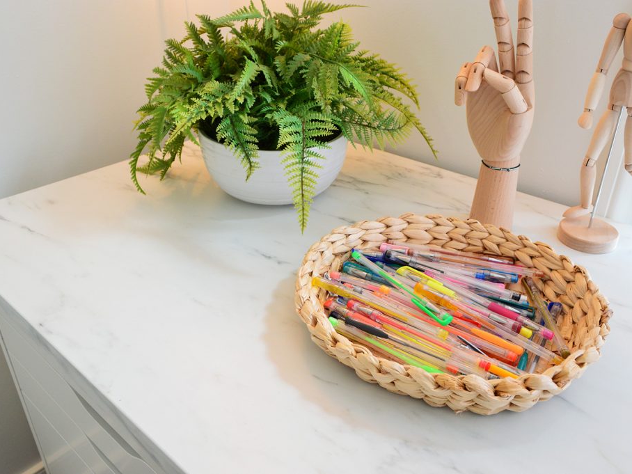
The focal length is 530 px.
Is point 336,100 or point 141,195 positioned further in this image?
point 141,195

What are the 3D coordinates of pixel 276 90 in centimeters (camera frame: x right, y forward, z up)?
(-5, 70, 19)

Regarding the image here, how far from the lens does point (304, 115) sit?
2.22ft

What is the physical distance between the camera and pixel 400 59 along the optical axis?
0.91 meters

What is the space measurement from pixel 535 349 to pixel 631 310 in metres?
0.17

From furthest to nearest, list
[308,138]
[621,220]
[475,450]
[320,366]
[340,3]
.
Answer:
[340,3] → [621,220] → [308,138] → [320,366] → [475,450]

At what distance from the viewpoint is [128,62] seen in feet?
3.50

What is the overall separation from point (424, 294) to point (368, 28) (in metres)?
0.54

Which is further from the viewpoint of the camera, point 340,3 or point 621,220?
point 340,3

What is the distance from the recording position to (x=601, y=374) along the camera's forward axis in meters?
0.53

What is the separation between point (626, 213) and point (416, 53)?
0.41 metres

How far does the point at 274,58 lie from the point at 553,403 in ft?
1.75

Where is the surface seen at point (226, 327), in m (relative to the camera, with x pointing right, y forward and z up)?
(-0.10, 0.59, -0.10)

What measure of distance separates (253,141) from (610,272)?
1.60 feet

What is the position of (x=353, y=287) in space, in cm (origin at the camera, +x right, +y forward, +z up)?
(4, 61, -6)

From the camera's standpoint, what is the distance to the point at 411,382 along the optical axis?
0.47m

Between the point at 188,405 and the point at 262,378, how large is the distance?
74 mm

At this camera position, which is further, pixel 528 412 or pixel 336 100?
pixel 336 100

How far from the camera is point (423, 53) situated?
2.87 ft

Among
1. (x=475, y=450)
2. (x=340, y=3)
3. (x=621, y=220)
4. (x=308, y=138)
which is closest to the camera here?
(x=475, y=450)

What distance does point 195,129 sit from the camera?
76cm

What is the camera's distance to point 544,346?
54 centimetres

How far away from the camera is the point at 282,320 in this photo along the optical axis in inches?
23.6
